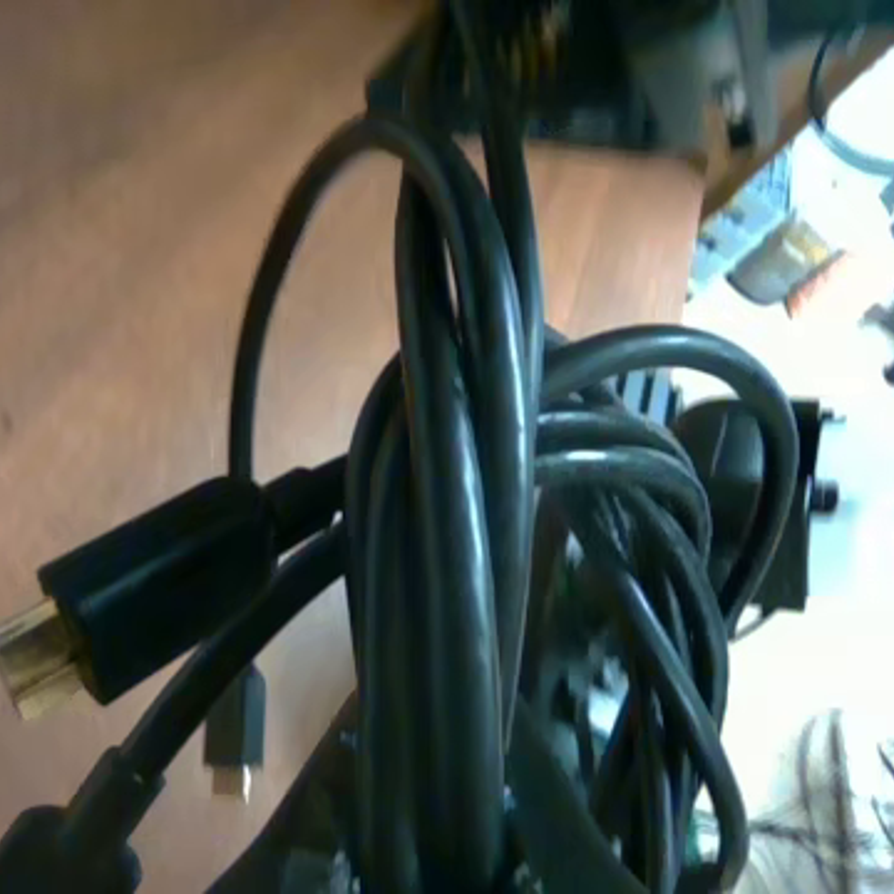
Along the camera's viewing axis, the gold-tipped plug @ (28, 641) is 10.5 centimetres out.
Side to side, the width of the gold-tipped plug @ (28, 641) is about 1.0 centimetres.
